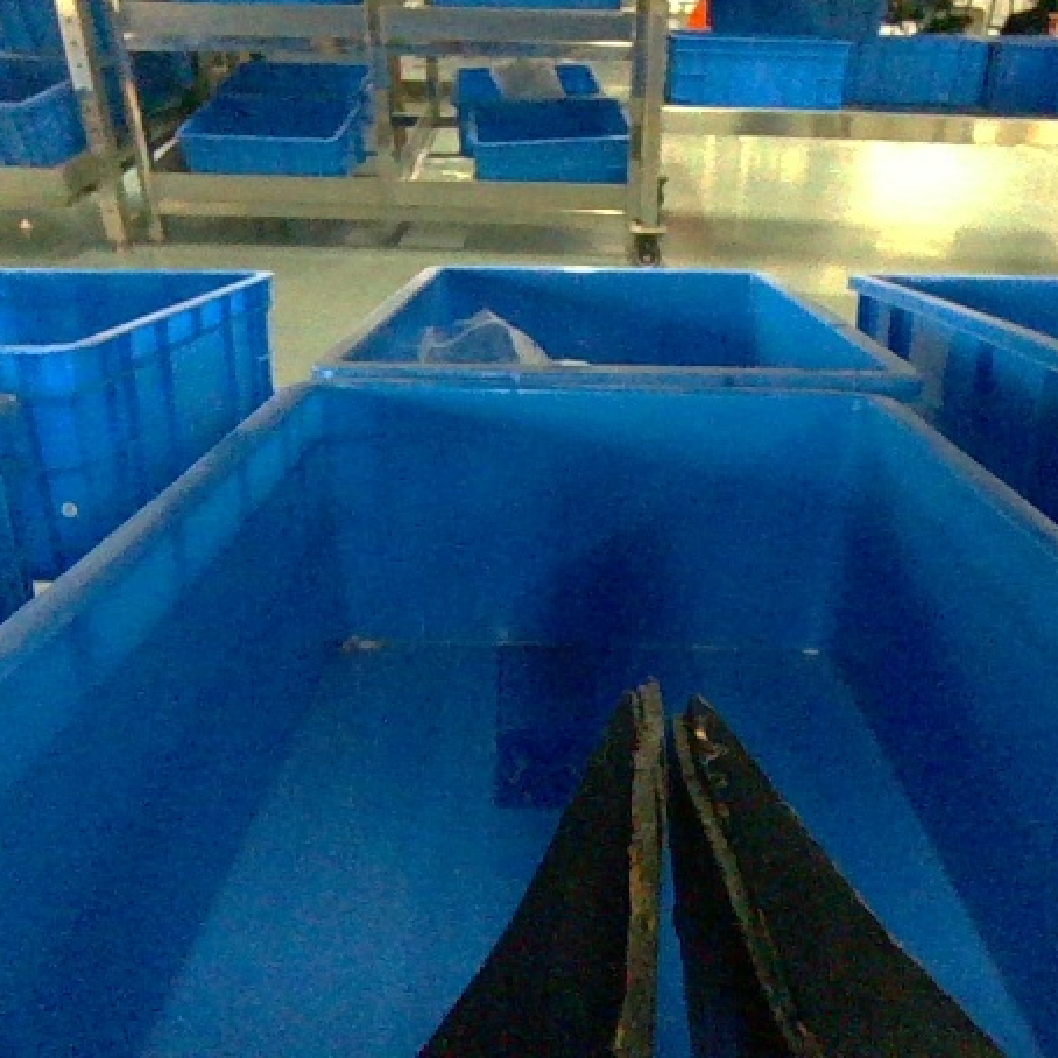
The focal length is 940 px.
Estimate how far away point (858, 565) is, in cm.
50.2
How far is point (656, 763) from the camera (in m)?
0.086
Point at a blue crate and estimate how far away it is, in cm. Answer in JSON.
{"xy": [131, 369], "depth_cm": 64.9}
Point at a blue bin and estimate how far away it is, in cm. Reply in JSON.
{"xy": [707, 346], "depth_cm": 95.8}
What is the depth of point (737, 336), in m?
0.947
